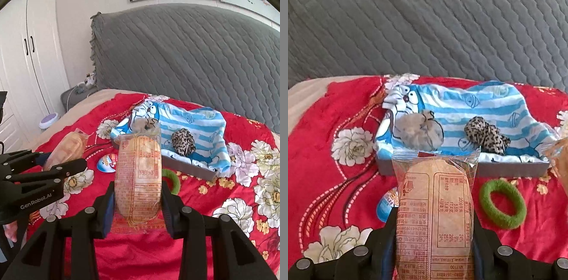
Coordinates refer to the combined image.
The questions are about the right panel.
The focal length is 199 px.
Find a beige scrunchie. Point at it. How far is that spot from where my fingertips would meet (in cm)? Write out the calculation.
Where the fingertips would meet: at (434, 213), depth: about 13.1 cm
Beige scrunchie: at (419, 131), depth: about 35.9 cm
Ahead = object depth - fingertip depth = 35.9 - 13.1 = 22.8 cm
Right of the fingertips: about -2.9 cm
Down from the fingertips: about -9.0 cm
Straight-line distance = sqrt(ahead^2 + right^2 + down^2) = sqrt(22.8^2 + (-2.9)^2 + (-9.0)^2) = 24.7 cm
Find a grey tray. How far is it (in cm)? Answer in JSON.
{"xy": [502, 168], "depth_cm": 31.5}
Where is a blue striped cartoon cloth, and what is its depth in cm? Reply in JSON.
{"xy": [490, 105], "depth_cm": 44.9}
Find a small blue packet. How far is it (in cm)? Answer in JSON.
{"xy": [387, 202], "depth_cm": 25.9}
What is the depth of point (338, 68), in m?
0.597
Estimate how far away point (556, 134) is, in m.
0.409
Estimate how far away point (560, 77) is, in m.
0.636
